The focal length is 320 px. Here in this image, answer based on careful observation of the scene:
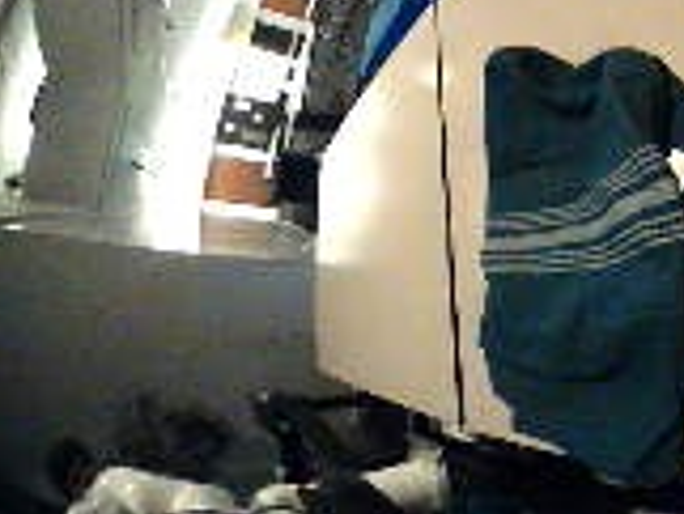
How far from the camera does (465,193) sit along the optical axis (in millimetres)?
424

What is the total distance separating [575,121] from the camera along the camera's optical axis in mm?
244

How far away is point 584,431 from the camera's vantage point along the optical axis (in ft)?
0.638

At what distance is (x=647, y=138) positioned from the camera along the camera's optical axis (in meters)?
0.136

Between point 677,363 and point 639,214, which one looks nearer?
point 677,363

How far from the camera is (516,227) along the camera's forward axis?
297 millimetres

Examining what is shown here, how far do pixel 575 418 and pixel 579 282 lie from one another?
12.0 cm

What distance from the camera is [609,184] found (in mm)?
178

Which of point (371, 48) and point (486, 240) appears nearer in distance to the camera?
point (486, 240)

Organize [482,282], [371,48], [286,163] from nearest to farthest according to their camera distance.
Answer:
1. [482,282]
2. [371,48]
3. [286,163]

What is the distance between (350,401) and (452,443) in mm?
914

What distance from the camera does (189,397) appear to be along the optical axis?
2069 millimetres

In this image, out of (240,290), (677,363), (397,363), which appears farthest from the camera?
(240,290)

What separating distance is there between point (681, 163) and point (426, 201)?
400 millimetres

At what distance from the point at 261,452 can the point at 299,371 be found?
670 millimetres

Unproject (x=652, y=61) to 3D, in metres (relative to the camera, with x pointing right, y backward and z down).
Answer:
(0.229, -0.146, -0.161)

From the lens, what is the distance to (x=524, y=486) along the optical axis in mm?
334

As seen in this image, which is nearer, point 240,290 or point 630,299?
point 630,299

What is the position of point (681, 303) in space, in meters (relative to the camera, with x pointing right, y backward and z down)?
(0.182, -0.111, 0.031)

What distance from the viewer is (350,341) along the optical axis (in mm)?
828

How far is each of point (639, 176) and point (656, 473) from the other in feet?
0.742

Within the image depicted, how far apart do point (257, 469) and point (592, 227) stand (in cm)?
263.4

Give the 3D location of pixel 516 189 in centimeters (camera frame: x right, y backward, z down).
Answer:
(18.5, -31.0, -7.5)
